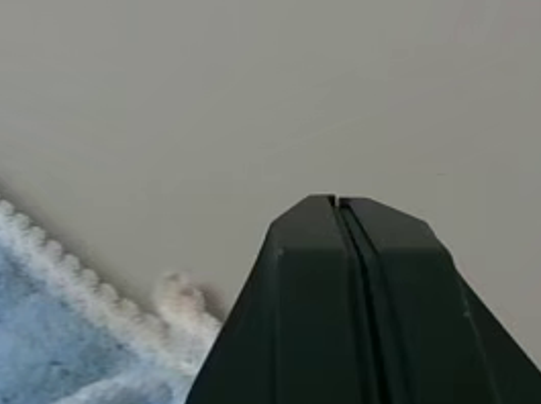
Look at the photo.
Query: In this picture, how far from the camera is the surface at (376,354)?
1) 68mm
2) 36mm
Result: 1)
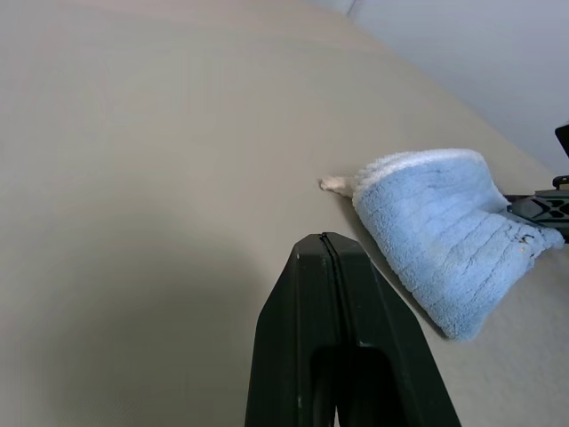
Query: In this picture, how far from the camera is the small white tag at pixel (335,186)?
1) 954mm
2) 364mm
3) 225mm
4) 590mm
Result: 3)
